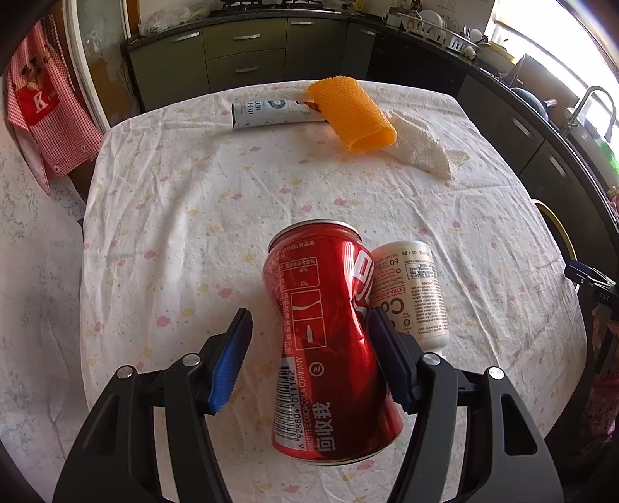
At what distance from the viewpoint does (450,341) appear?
0.482 feet

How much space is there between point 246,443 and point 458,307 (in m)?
0.181

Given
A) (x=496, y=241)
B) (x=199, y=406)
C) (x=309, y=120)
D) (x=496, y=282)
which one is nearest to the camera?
(x=199, y=406)

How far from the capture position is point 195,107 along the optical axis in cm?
22.9

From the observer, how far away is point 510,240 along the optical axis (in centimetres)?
20.1

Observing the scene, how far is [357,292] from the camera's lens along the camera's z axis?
0.310 feet

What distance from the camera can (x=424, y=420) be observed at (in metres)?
0.046

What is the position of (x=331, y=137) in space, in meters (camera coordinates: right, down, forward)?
(0.027, -0.130, 0.240)

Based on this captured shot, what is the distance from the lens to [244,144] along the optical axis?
0.224 m

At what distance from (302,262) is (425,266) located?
2.91 inches

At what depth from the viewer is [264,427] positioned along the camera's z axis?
114 millimetres

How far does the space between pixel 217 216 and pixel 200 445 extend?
0.544 feet

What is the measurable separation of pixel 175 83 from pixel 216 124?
46.95 inches

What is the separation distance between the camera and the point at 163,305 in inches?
5.53

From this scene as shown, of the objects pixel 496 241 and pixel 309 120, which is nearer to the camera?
pixel 496 241

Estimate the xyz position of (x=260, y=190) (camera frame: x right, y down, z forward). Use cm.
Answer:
(-3.9, -5.5, 19.4)

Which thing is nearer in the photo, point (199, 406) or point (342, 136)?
point (199, 406)
